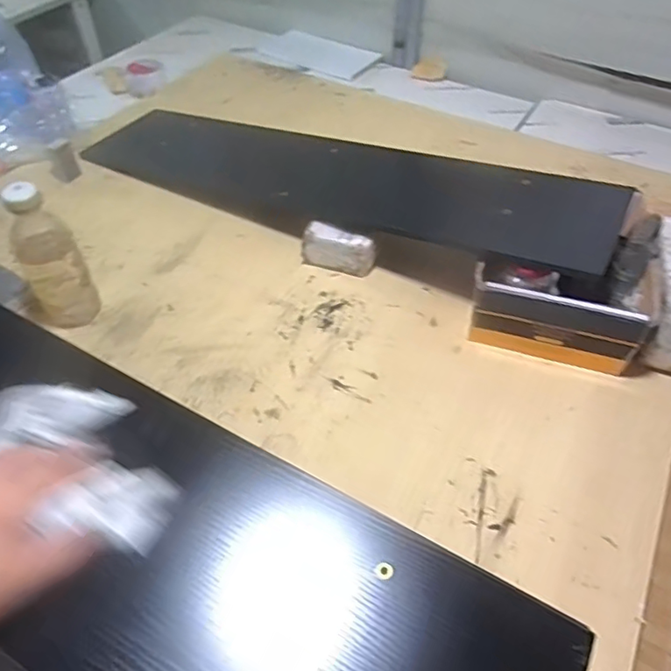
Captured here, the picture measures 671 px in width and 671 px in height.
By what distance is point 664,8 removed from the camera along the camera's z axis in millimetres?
1154

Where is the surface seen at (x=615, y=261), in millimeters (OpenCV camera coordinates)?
(398, -105, 786)

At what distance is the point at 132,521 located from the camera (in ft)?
1.362

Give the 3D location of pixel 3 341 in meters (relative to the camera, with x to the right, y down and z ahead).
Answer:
(-0.468, 0.008, 0.781)

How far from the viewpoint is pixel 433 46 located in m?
1.365

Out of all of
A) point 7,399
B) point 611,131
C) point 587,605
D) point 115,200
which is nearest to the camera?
point 7,399

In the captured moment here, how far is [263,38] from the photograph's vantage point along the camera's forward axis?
1541mm

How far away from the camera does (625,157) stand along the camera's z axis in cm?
118.3

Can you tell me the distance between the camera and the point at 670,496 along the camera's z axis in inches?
25.05

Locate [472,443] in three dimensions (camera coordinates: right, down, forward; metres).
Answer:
(0.166, 0.131, 0.669)

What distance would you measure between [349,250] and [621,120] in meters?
0.822

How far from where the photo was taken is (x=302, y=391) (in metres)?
0.712

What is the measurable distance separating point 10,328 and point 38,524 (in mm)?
488

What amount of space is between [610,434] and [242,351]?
1.579 ft

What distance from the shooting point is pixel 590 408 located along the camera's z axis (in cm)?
70.8

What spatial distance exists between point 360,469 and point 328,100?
0.930m

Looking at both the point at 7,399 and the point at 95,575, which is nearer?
the point at 7,399

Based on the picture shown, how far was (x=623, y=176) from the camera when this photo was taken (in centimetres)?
110.7

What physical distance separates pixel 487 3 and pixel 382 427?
1.105 meters

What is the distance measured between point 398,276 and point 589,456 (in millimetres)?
377

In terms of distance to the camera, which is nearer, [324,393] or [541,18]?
[324,393]

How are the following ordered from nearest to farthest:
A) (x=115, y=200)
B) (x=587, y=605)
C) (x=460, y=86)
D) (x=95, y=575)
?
(x=587, y=605) → (x=95, y=575) → (x=115, y=200) → (x=460, y=86)

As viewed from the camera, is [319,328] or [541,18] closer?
[319,328]
